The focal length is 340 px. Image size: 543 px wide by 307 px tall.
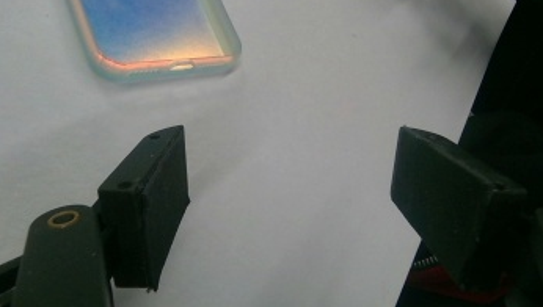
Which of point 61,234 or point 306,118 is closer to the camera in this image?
point 61,234

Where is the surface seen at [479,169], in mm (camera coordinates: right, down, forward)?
(45, 4, 76)

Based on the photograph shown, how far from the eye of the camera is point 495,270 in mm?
74

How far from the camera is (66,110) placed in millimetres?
129

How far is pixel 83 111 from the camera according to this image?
132 millimetres

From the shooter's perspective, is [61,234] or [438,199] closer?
[61,234]

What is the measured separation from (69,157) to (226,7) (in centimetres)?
12.1

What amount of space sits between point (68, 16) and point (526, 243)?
0.573 ft

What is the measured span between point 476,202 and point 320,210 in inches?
4.18

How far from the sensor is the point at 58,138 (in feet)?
0.407

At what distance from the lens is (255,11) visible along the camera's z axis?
0.204 metres

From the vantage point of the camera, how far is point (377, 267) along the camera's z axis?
0.597ft

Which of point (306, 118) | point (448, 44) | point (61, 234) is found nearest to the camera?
point (61, 234)

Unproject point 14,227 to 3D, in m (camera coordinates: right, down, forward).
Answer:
(-0.085, 0.025, 0.108)

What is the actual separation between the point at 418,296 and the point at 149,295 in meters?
0.165

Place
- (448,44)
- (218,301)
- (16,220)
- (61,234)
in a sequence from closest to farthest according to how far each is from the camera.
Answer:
(61,234) < (16,220) < (218,301) < (448,44)

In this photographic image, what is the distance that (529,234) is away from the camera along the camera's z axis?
6.8cm

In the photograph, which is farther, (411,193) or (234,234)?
(234,234)

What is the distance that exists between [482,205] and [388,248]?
128mm

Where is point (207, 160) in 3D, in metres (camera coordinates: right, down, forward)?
(-0.029, 0.003, 0.153)

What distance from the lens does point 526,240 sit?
0.069 m

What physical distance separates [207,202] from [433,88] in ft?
0.722

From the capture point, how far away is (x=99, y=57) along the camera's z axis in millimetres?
143
